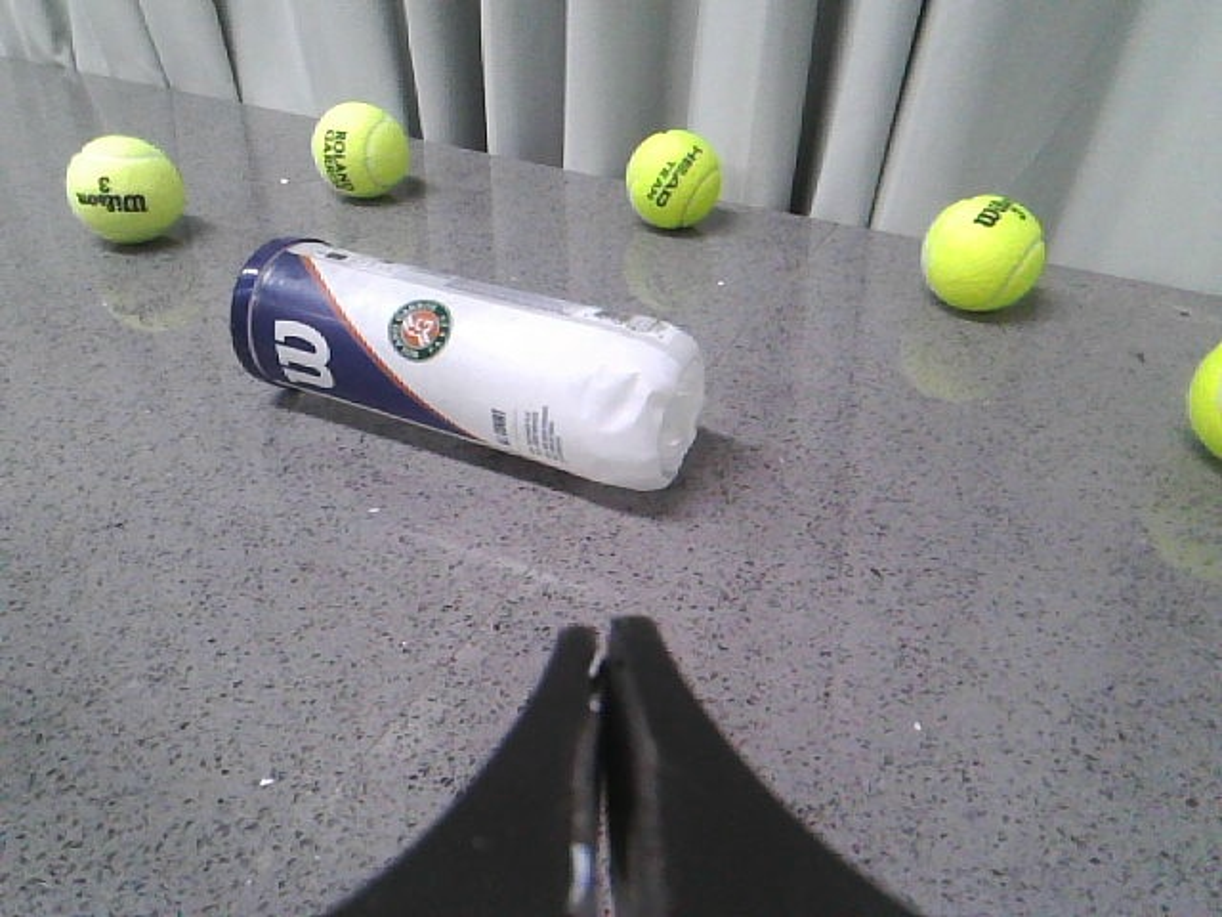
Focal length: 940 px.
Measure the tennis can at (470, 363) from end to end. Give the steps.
Actual size ~ 22.6 cm
Edge pixels: (232, 307), (700, 418)
Size in the image = sqrt((700 - 232)**2 + (418 - 307)**2) = 481 px
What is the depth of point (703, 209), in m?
0.66
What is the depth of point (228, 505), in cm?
40.7
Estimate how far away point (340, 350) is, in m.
0.42
